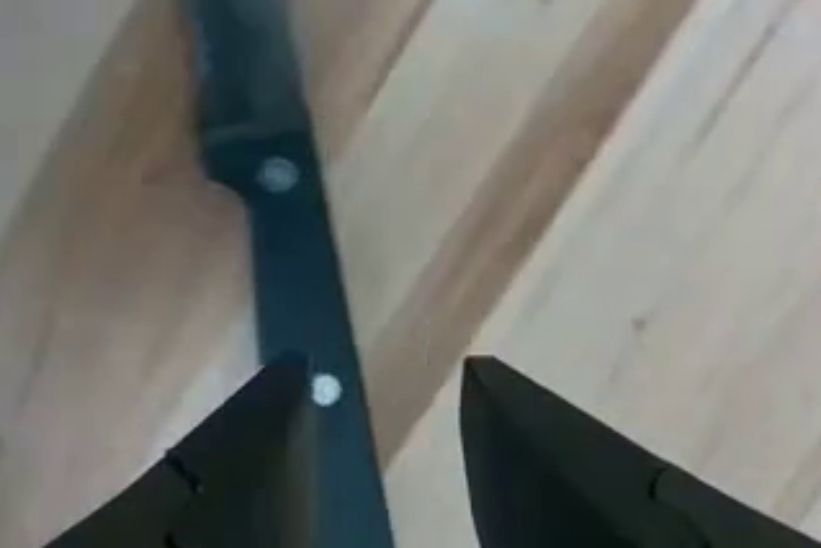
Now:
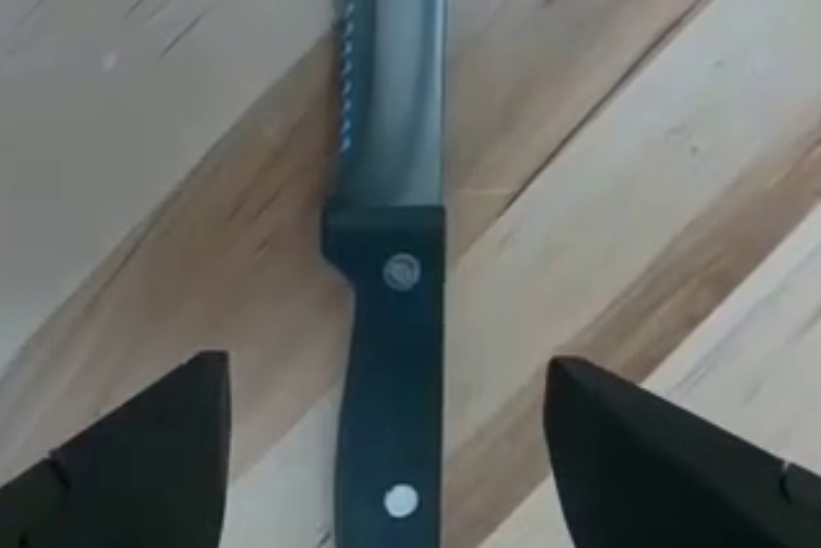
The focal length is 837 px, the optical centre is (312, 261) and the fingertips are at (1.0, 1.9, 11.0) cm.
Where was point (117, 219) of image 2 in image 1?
[5, 179]
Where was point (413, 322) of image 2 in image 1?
[305, 223]
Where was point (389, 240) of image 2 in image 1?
[262, 148]
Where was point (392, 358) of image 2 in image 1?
[293, 260]
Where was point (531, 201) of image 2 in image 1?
[396, 84]
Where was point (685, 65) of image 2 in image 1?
out of view
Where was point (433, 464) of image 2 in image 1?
[349, 353]
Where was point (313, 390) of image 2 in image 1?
[227, 300]
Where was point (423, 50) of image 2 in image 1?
out of view
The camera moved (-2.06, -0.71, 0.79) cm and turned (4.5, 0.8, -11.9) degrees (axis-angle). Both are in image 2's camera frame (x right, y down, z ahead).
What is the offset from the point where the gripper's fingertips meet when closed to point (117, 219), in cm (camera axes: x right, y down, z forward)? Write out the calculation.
Same point in image 1: (5, 179)
Lens distortion: small
Without the rotation = (5, 179) rotated by (-4.5, -0.8, 11.9) degrees = (11, 182)
Parallax in x = 11 - 117 = -106 px
Pixels from centre = 11 - 312 = -301 px
Depth = (focal length · move right - pixels from centre · move ahead) / parallax = (837 · (-2.06) - (-301) · 0.79) / (-106) = (-1724.22 - (-237.79)) / (-106) = -1486.43 / (-106) = 14.0 cm
Right of the camera = (x - centre x) · depth / focal length = (117 - 312) · 14.0 / 837 = -3.3 cm
Down from the camera = (y - centre y) · depth / focal length = (219 - 261) · 14.0 / 837 = -0.7 cm
From the fingertips = (right, down, depth) - fingertips = (-3.3, -0.7, 14.0) - (1.0, 1.9, 11.0) = (-4.3, -2.6, 3.0) cm
If I closed now, would that point be between the fingertips? no
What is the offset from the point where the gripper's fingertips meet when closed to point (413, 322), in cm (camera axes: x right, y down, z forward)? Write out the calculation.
Same point in image 1: (305, 223)
Lens distortion: small
Without the rotation = (305, 223) rotated by (-4.5, -0.8, 11.9) degrees = (295, 286)
Parallax in x = 295 - 413 = -118 px
Pixels from centre = 295 - 312 = -17 px
Depth = (focal length · move right - pixels from centre · move ahead) / parallax = (837 · (-2.06) - (-17) · 0.79) / (-118) = (-1724.22 - (-13.43)) / (-118) = -1710.79 / (-118) = 14.5 cm
Right of the camera = (x - centre x) · depth / focal length = (413 - 312) · 14.5 / 837 = 1.7 cm
Down from the camera = (y - centre y) · depth / focal length = (322 - 261) · 14.5 / 837 = 1.1 cm
From the fingertips = (right, down, depth) - fingertips = (1.7, 1.1, 14.5) - (1.0, 1.9, 11.0) = (0.7, -0.8, 3.5) cm
If I closed now, would that point be between the fingertips? no
